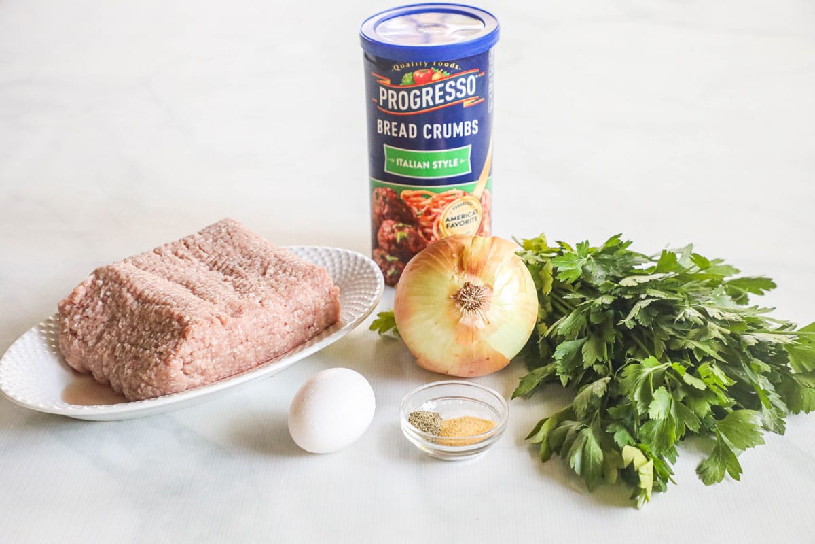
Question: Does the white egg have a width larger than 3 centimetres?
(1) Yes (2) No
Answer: 1

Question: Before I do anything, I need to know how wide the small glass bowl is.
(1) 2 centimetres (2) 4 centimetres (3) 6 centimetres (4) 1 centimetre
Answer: 3

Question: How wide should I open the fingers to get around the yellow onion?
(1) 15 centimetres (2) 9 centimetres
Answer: 2

